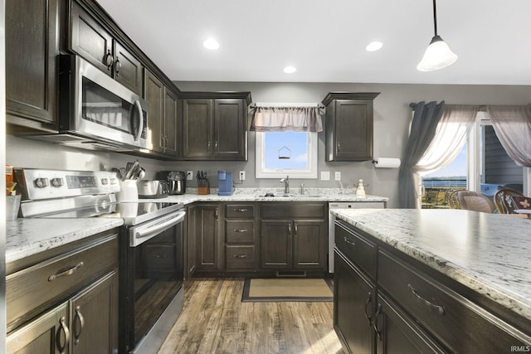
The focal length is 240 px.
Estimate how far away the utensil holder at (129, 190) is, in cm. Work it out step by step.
Edge pixels: (127, 179), (127, 202)
True size ≈ 19.1 cm
Apparent size = 202 - 179 = 23 px
Distance from the camera = focal length · true size / apparent size = 240 · 19.1 / 23 = 199.3 cm
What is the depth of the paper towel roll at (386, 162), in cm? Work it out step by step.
Edge pixels: (372, 162), (400, 162)
True size ≈ 39.4 cm
Apparent size = 400 - 372 = 28 px
Distance from the camera = focal length · true size / apparent size = 240 · 39.4 / 28 = 337.7 cm
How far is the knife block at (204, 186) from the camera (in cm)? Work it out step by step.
Edge pixels: (203, 178), (203, 195)
True size ≈ 21.8 cm
Apparent size = 195 - 178 = 17 px
Distance from the camera = focal length · true size / apparent size = 240 · 21.8 / 17 = 307.8 cm
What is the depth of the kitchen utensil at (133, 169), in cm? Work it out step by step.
Edge pixels: (134, 160), (130, 179)
True size ≈ 16.6 cm
Apparent size = √((134 - 130)² + (179 - 160)²) = 19 px
Distance from the camera = focal length · true size / apparent size = 240 · 16.6 / 19 = 209.7 cm
